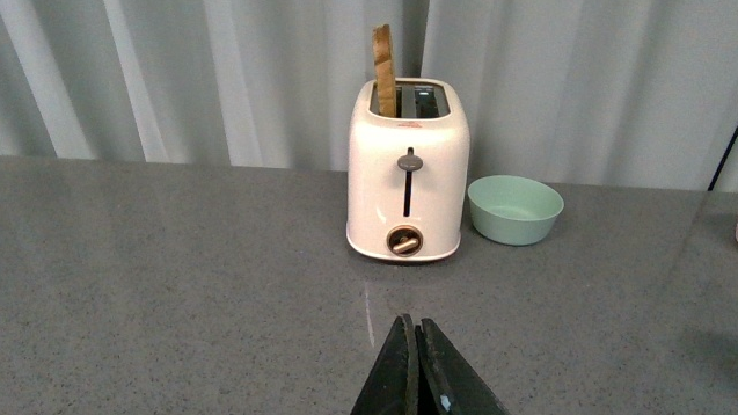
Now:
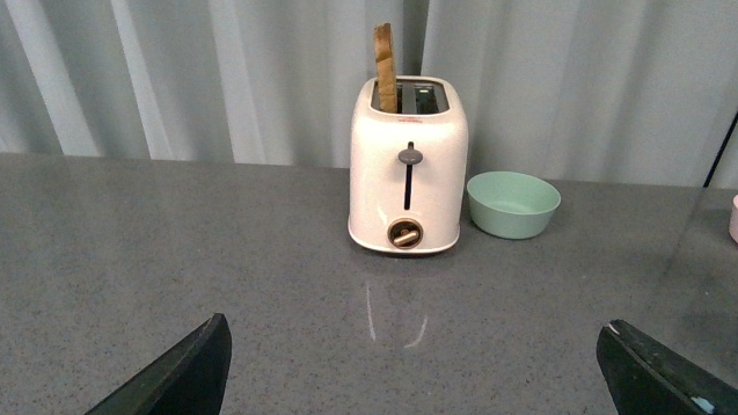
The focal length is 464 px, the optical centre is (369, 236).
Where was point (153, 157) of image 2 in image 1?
[148, 159]
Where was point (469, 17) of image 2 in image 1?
[470, 18]
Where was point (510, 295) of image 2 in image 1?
[512, 304]
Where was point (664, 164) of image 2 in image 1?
[668, 167]
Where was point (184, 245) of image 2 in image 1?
[179, 251]
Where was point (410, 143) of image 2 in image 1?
[410, 148]
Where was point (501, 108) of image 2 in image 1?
[502, 110]
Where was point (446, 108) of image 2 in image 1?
[447, 112]
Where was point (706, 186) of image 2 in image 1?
[710, 189]
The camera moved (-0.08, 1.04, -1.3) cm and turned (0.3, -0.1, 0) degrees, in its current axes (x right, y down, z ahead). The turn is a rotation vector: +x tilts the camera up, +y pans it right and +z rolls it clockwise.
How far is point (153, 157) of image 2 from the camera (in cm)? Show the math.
Match in image 1: (148, 159)
Lens distortion: small
With the camera's turn undone = (148, 159) rotated by (-0.3, 0.1, 0) degrees = (149, 162)
Parallax in y = 162 − 157 = 5 px, too small to triangulate
Depth by eye ≈ 79.8 cm
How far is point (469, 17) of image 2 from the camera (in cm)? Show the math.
Match in image 1: (470, 18)
Lens distortion: small
With the camera's turn undone = (470, 18) rotated by (-0.3, 0.1, 0) degrees = (471, 21)
Parallax in y = 21 − 17 = 4 px, too small to triangulate
Depth by eye ≈ 63.9 cm
